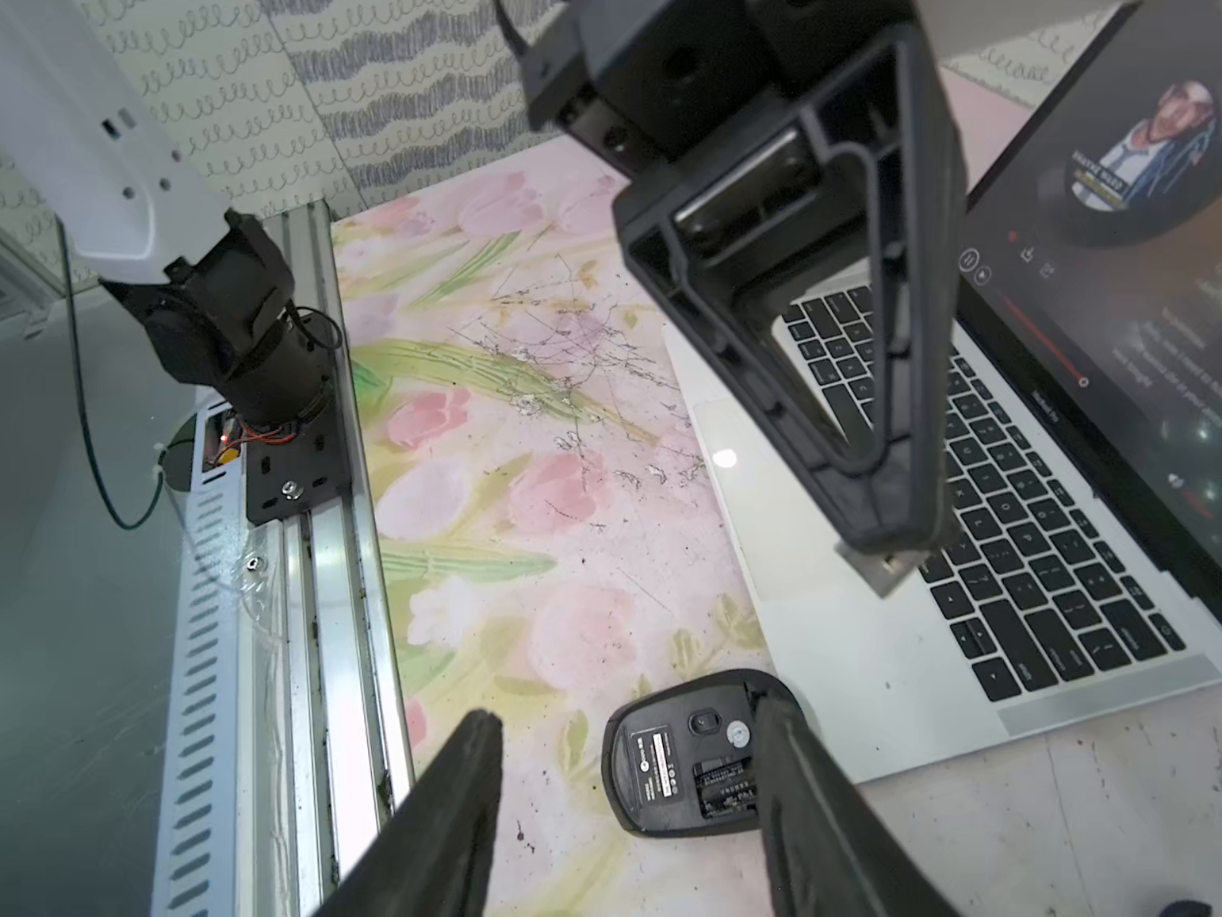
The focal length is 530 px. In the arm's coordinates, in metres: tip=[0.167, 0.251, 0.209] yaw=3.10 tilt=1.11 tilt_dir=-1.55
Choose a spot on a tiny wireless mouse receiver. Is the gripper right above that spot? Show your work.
Tiny wireless mouse receiver: pixel (888, 571)
Going straight down, the gripper lands at: (674, 810)
Gap right in the image ≈ 0.052 m
Gap up in the image ≈ 0.026 m
Image right, in the arm's axes = (cos(yaw), sin(yaw)) = (cos(3.10), sin(3.10)) = (-0.999, 0.042)
Image up, in the arm's axes = (-sin(yaw), cos(yaw)) = (-0.042, -0.999)
Move = gap right * image right + gap up * image up = 0.052 * (-0.999, 0.042) + 0.026 * (-0.042, -0.999) = (-0.053, -0.024) m
New position = tip + move = (0.167, 0.251) + (-0.053, -0.024) = (0.114, 0.227) m
Distance to move = sqrt((-0.053)^2 + (-0.024)^2) = 0.058 m
Lined up (within 0.02 m)? 0.058 >= 0.02, so no
